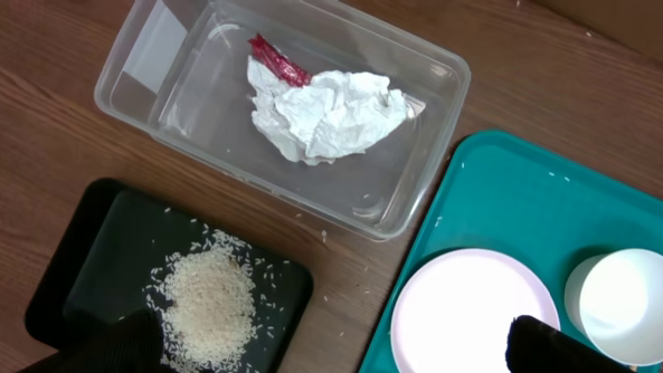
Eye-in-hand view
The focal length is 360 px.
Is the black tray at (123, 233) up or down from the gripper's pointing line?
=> down
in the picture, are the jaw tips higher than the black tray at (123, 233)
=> no
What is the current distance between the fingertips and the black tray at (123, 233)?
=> about 411 millimetres
